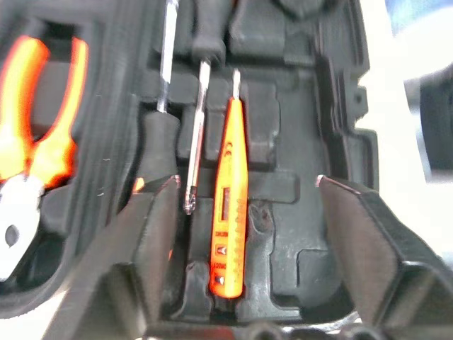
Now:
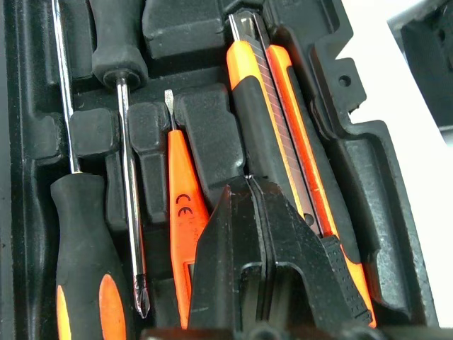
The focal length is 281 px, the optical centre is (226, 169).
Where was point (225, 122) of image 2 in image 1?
[272, 104]
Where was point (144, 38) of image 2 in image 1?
[230, 37]
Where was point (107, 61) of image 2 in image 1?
[202, 47]
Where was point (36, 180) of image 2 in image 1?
[138, 109]
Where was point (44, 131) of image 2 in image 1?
[150, 79]
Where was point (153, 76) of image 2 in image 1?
[226, 65]
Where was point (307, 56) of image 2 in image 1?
[337, 77]
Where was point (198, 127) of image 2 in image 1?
[253, 104]
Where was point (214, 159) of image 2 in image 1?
[258, 126]
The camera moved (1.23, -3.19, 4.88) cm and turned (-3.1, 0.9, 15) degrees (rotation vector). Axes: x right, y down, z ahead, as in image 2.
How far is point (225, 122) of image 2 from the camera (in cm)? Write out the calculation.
Match in image 1: (272, 104)
Lens distortion: small
With the camera's turn undone = (272, 104) rotated by (3.1, -0.9, -15) degrees = (248, 79)
Parallax in y = 79 - 122 = -43 px
Pixels from centre = 79 - 169 = -90 px
Depth = (focal length * move down - pixels from centre * move ahead) / parallax = (281 * (-3.19) - (-90) * 4.88) / (-43) = (-896.39 - (-439.2)) / (-43) = -457.19 / (-43) = 10.6 cm
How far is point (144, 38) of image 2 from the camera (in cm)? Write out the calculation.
Match in image 1: (230, 37)
Lens distortion: small
With the camera's turn undone = (230, 37) rotated by (3.1, -0.9, -15) degrees = (188, 22)
Parallax in x = 188 - 144 = 44 px
Pixels from centre = 188 - 226 = -38 px
Depth = (focal length * move right - pixels from centre * move ahead) / parallax = (281 * 1.23 - (-38) * 4.88) / 44 = (345.63 - (-185.44)) / 44 = 531.07 / 44 = 12.1 cm
